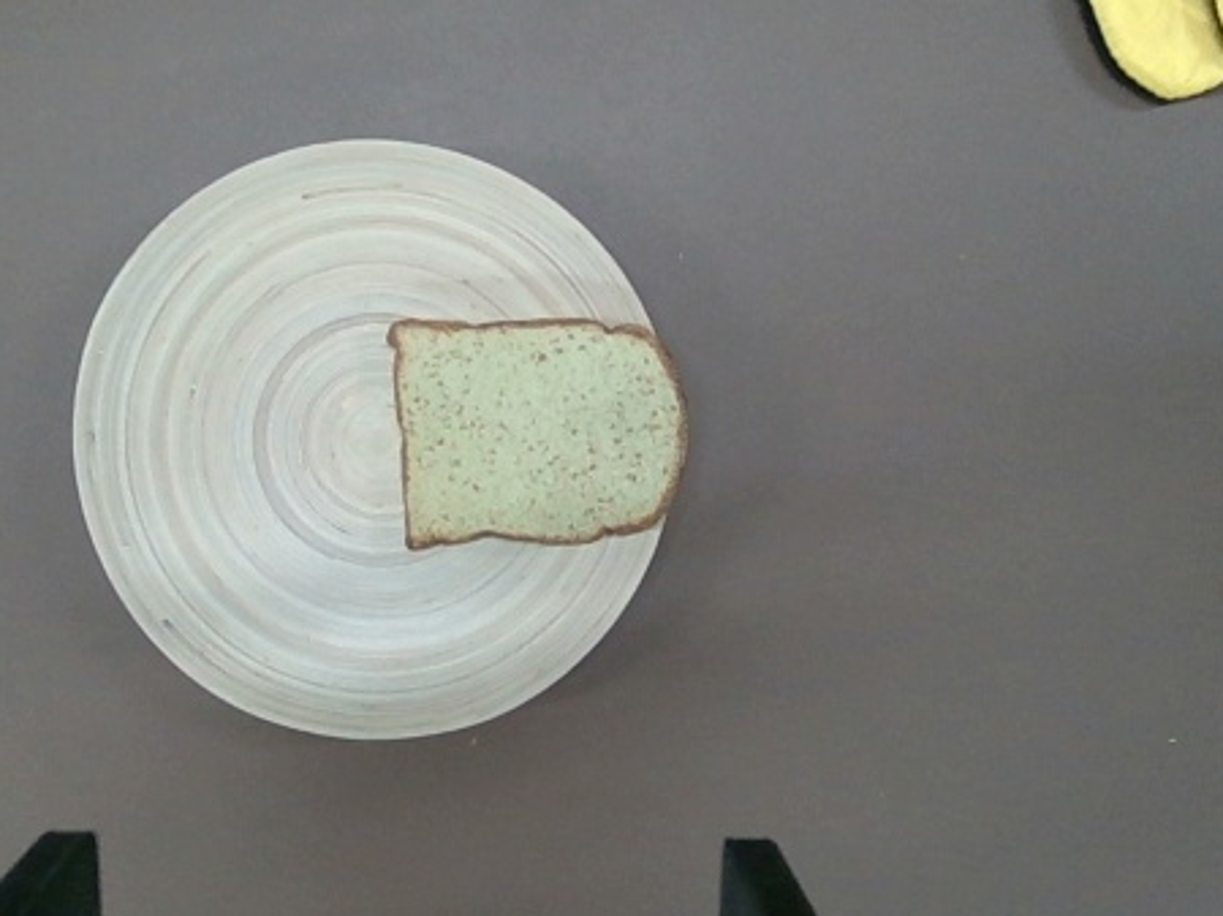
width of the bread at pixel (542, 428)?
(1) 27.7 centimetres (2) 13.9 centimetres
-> (2) 13.9 centimetres
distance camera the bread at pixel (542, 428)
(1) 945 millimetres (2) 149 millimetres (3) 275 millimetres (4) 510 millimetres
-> (4) 510 millimetres
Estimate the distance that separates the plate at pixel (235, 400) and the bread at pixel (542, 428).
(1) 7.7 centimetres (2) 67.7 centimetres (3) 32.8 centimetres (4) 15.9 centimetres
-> (4) 15.9 centimetres
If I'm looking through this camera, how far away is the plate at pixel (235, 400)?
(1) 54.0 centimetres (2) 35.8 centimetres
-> (1) 54.0 centimetres
